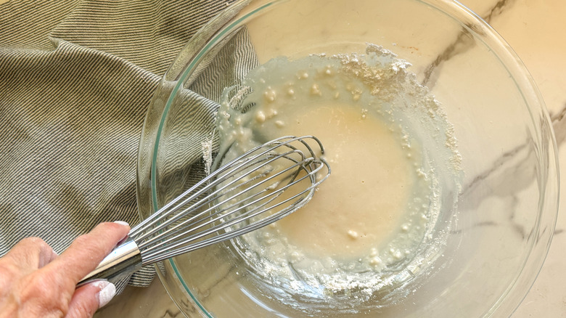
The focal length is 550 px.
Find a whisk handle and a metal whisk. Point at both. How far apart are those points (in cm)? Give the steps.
Whisk handle: pixel (117, 263), depth ≈ 32.0 cm
Metal whisk: pixel (223, 205), depth ≈ 44.2 cm
Gap in the image plane ≈ 5.4 cm
Depth gap = 44.2 - 32.0 = 12.2 cm
Straight-line distance = √(gap in the image plane² + depth gap²) = √(5.4² + 12.2²) = 13.3 cm
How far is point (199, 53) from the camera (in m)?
0.395
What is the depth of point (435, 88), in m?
0.442
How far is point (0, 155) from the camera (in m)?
0.435
